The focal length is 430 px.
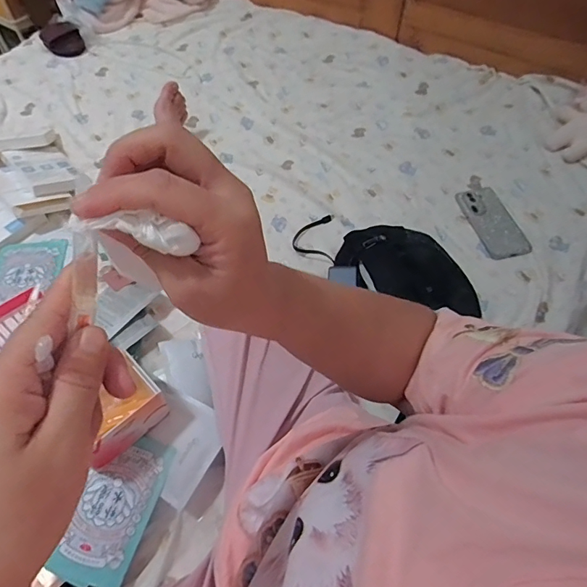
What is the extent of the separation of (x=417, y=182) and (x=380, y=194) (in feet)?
0.29

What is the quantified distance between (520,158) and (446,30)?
51.6 centimetres

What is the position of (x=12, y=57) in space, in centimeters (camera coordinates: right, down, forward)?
(-77.1, -64.8, 118.0)

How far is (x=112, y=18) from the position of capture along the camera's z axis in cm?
121.5

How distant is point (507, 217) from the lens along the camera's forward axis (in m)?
0.85

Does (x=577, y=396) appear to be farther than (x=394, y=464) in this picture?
No

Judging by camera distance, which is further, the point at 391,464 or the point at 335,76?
the point at 335,76

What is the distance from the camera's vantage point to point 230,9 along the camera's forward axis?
1305 mm

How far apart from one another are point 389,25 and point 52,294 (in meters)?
1.37

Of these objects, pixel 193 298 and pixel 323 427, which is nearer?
pixel 193 298

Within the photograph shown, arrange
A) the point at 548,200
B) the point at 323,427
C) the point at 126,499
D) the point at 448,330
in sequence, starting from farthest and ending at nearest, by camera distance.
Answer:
the point at 548,200 → the point at 126,499 → the point at 323,427 → the point at 448,330

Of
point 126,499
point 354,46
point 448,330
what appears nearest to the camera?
point 448,330

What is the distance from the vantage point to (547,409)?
0.732 feet

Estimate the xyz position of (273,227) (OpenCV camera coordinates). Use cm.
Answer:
(-3.9, -12.9, 83.3)

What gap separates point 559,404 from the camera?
0.22 meters

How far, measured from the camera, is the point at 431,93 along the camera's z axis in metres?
1.07

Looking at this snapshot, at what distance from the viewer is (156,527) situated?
1.878 ft

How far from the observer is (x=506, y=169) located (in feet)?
3.09

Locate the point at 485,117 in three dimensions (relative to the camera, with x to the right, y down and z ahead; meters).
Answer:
(0.464, -0.423, 1.036)

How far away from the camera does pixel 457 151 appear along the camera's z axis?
0.97m

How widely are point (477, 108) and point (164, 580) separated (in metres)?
1.13

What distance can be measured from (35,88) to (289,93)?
0.64 metres

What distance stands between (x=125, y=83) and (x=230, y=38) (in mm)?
336
